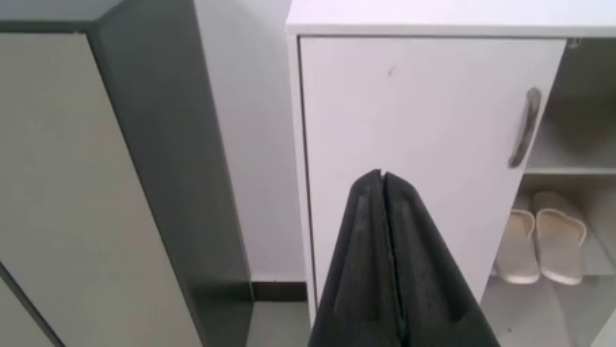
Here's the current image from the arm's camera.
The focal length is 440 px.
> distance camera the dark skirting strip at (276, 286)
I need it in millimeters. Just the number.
1043
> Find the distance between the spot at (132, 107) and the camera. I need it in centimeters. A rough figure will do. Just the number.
49
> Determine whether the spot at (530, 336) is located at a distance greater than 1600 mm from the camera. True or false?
False
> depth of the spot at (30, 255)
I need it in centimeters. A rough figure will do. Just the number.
63
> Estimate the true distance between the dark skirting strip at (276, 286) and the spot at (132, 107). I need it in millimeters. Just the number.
654
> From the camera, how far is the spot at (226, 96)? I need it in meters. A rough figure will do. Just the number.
0.76
